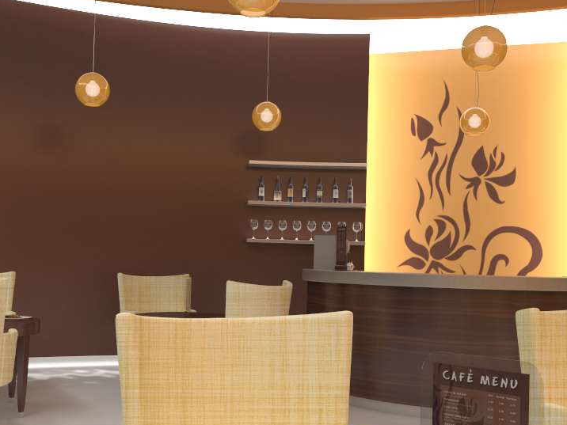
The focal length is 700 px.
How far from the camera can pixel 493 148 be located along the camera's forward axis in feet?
27.7

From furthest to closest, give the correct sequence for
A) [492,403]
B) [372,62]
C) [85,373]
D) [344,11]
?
[372,62], [344,11], [85,373], [492,403]

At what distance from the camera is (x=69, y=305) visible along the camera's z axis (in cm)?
736

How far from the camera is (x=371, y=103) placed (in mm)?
8892

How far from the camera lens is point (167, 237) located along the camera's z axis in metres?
7.78

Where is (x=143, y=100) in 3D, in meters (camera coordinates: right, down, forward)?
(-1.55, -1.23, 7.79)

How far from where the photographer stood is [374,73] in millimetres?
8910

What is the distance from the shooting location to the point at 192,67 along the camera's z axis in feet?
26.2

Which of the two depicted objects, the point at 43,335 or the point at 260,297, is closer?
the point at 260,297

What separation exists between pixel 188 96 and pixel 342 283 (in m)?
3.24

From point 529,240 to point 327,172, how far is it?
2.49 m

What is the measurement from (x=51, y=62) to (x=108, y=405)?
3.85m

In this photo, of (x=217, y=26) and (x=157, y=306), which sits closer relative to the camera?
(x=157, y=306)

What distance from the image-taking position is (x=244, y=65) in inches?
319

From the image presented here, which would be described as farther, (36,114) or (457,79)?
(457,79)

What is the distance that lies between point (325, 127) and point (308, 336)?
615 centimetres

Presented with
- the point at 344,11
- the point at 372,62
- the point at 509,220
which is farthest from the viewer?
the point at 372,62

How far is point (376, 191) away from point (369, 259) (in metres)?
0.85

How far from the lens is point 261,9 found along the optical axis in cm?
380

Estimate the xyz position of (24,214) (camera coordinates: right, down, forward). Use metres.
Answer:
(-2.69, 0.02, 7.22)

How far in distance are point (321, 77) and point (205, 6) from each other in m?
1.53

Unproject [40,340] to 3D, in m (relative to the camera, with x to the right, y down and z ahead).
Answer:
(-2.54, 1.34, 7.22)

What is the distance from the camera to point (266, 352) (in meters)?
2.13
